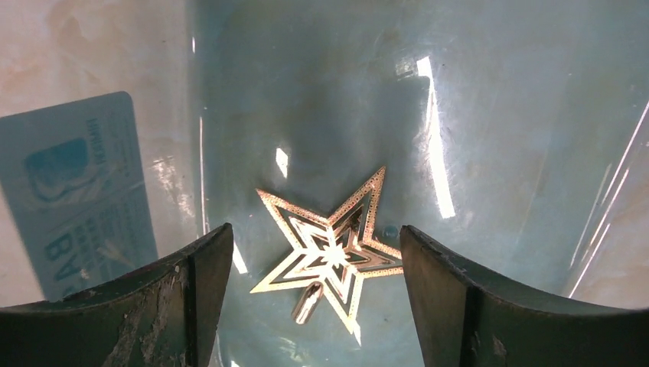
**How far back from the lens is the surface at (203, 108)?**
14.4 centimetres

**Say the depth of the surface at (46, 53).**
13.8 centimetres

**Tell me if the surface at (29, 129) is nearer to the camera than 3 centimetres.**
no

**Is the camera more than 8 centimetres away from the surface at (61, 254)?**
yes

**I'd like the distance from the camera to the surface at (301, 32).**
13.0 centimetres

